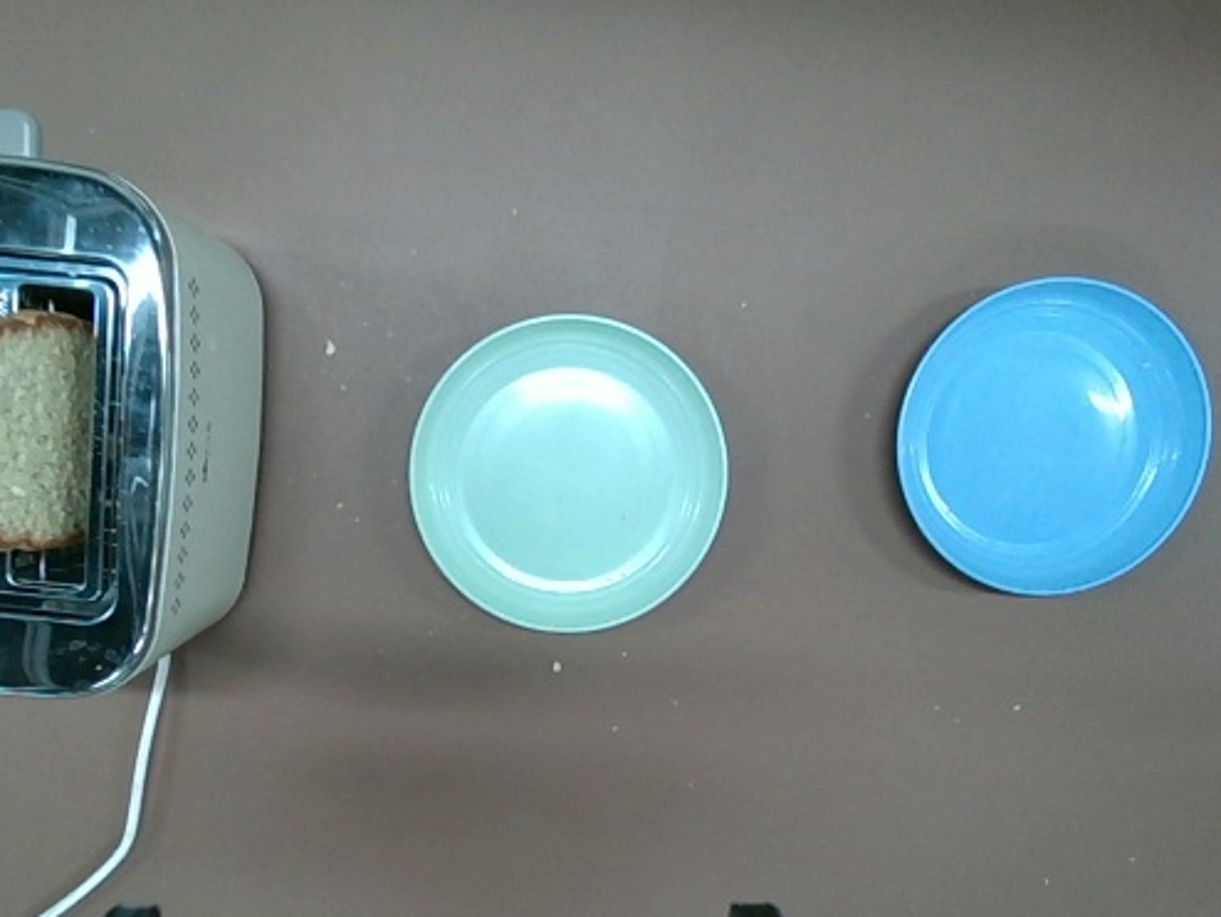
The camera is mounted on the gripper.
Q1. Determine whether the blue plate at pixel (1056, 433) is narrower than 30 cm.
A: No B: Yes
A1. B

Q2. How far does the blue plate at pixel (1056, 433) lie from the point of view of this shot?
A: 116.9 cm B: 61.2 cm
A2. B

